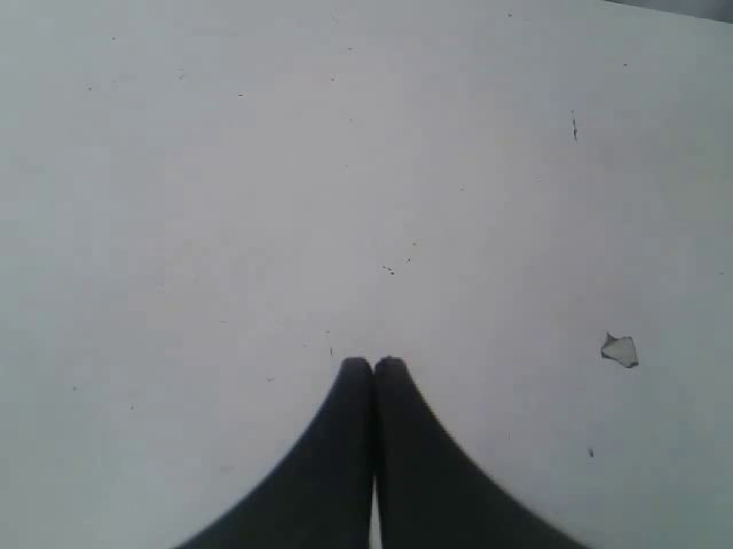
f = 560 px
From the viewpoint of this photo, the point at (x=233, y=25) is 499 millimetres away.
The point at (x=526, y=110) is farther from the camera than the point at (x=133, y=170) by 88 millimetres.
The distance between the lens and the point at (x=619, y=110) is 472 millimetres.
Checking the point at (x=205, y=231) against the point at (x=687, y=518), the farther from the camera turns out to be the point at (x=205, y=231).
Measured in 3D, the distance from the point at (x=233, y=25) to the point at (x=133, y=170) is 195 millimetres.
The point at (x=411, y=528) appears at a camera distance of 62 millimetres.
